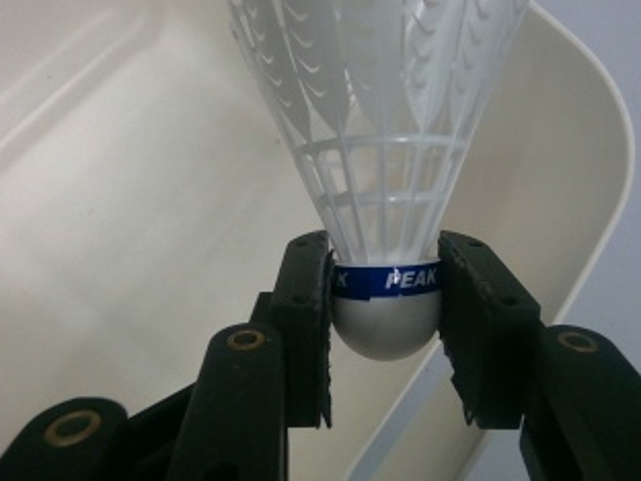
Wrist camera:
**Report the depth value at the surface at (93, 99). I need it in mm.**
254

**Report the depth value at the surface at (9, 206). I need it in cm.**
23.9

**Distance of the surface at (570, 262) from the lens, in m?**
0.107

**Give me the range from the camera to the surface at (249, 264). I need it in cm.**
24.1

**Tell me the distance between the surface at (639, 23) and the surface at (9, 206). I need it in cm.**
40.8

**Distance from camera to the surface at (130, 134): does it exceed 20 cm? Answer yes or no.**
Yes.

